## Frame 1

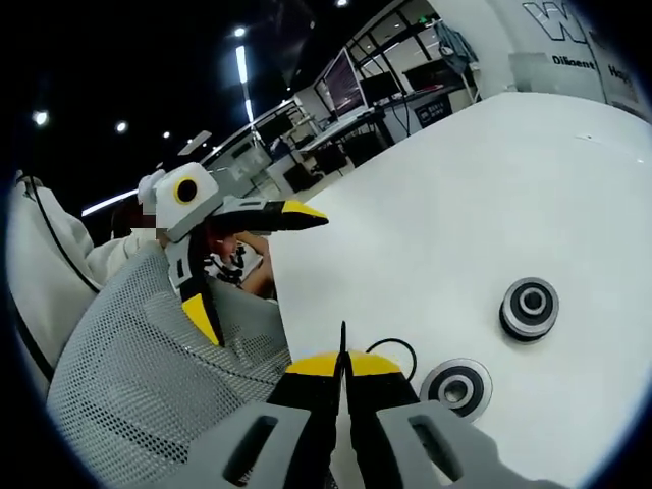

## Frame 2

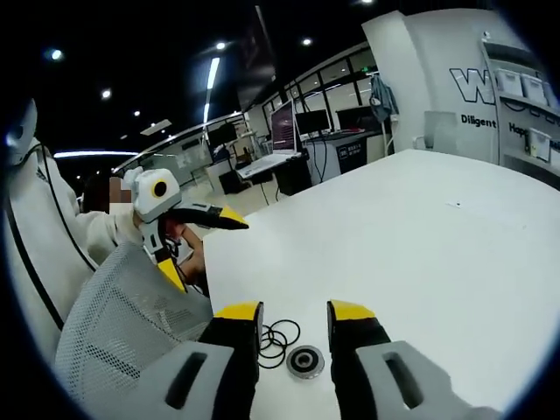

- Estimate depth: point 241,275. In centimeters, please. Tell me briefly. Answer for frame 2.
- 35.4 centimetres, roughly.
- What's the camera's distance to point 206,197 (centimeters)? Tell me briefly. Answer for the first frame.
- Estimated at 19.2 centimetres.
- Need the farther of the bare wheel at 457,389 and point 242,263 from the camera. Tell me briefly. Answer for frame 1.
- Point 242,263 is farther.
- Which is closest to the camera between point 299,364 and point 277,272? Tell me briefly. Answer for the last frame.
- Point 299,364 is in front.
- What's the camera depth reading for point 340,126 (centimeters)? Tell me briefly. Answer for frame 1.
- I'd estimate 61.7 centimetres.
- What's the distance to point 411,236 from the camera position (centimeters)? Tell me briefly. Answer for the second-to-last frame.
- It's about 22.7 centimetres away.
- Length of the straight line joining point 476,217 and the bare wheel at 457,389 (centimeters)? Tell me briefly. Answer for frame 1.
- They're about 17.4 centimetres apart.
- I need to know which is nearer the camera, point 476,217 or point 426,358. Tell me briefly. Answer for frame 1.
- Pretty sure it's point 426,358.
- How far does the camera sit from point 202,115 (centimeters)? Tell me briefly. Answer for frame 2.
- Depth: 454.1 centimetres.
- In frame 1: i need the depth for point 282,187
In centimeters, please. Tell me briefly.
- Approximately 400.4 centimetres.
